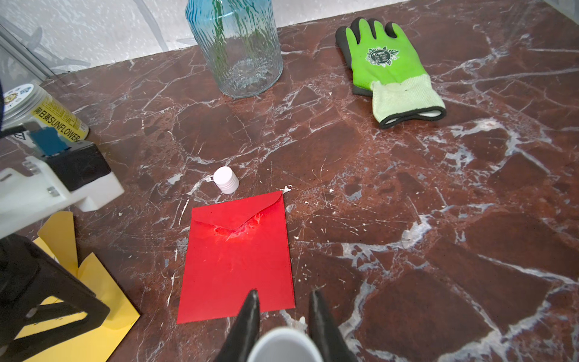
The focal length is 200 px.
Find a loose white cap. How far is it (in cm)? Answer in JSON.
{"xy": [226, 179], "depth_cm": 23.4}
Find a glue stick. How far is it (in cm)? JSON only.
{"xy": [283, 344], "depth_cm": 7.1}
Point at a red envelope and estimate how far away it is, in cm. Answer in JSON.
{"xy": [238, 260], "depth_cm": 20.2}
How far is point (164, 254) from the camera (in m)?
0.224
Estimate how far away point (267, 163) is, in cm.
26.3
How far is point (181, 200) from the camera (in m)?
0.259
